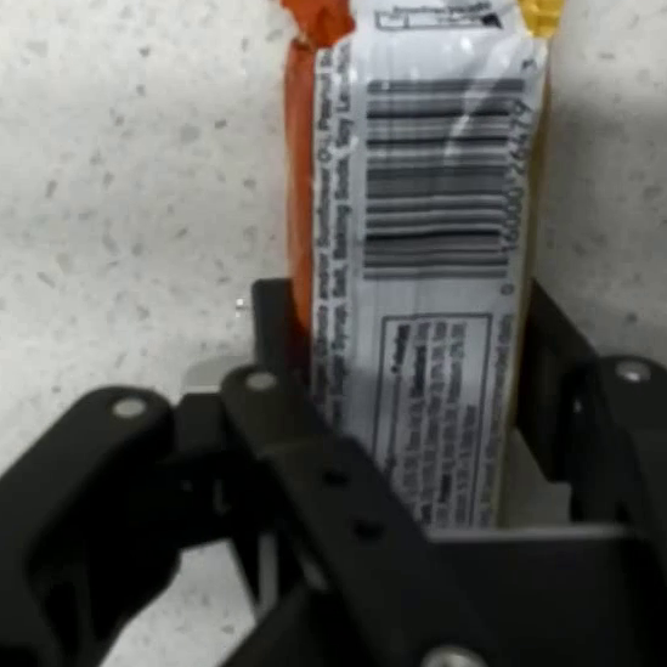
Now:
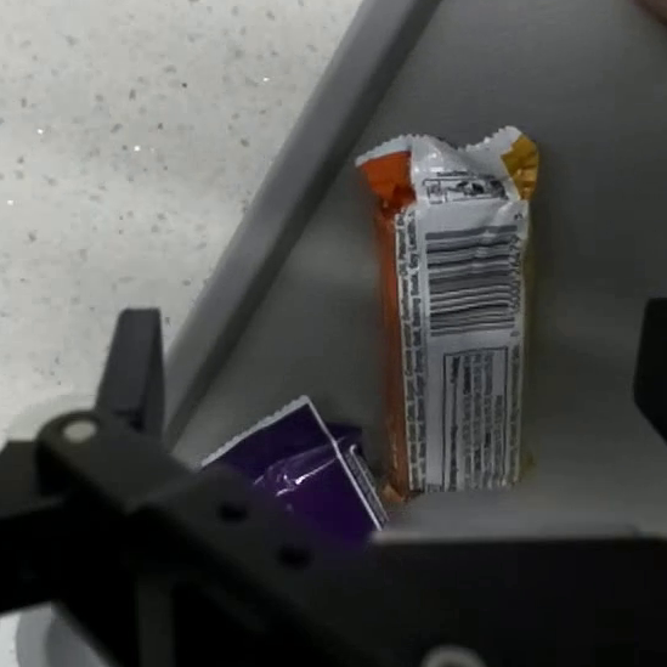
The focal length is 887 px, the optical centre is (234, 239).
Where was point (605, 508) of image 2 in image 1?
out of view
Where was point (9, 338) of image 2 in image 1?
out of view
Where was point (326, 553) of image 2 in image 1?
on the gripper
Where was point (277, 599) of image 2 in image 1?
on the gripper
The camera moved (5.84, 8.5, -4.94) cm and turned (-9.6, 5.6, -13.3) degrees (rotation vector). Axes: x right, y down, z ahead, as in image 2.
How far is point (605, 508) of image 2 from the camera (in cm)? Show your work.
Match in image 1: out of view, so can't triangulate
Depth ≈ 30.7 cm
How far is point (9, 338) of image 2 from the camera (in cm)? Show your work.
Match in image 1: out of view, so can't triangulate
Depth ≈ 28.7 cm
